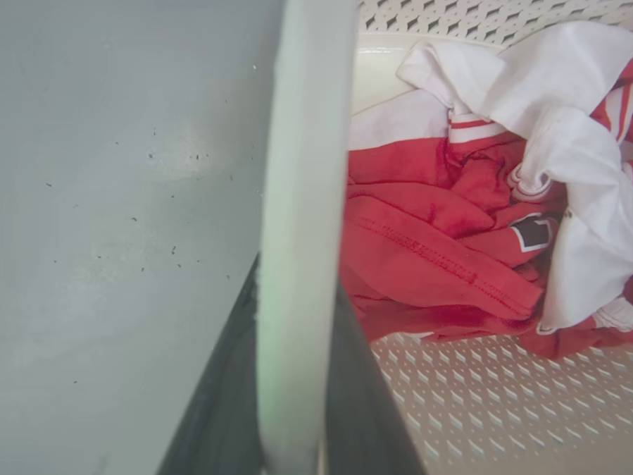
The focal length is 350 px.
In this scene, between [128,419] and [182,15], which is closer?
[182,15]

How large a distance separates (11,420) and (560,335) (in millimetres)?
391

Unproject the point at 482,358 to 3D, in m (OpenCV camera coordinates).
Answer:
(0.115, 0.084, 0.244)

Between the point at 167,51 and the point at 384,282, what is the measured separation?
18.9 cm

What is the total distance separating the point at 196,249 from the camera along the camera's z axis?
230 mm

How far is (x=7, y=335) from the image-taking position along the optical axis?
21.9cm

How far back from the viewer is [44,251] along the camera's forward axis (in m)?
0.212

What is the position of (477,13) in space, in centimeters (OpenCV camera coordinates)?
(8.4, -11.7, 17.8)

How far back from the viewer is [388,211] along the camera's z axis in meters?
0.207

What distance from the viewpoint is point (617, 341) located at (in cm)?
24.2

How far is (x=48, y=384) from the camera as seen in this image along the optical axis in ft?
0.758

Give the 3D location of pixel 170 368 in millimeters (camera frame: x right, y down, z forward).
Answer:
(-107, 96, 248)

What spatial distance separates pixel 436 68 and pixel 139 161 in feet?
0.635

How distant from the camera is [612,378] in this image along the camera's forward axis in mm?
232

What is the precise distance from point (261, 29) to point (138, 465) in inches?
12.81

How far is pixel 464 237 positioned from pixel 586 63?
11.9 centimetres

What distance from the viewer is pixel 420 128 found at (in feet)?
0.727

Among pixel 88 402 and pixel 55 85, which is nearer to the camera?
pixel 55 85

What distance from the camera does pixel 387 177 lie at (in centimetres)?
21.8

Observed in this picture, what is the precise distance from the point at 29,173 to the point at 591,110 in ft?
1.102
